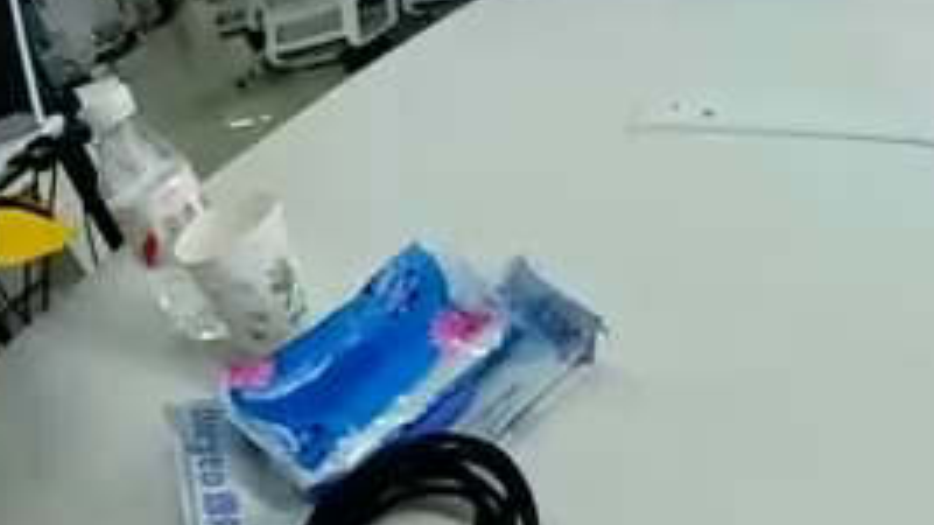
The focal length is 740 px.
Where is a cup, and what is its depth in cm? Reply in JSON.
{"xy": [239, 260], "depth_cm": 39.5}
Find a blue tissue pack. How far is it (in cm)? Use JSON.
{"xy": [435, 348], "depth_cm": 35.6}
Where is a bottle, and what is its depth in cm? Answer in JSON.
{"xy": [155, 190], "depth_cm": 41.5}
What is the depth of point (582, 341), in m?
0.32
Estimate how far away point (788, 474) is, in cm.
25.5
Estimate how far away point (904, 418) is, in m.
0.25
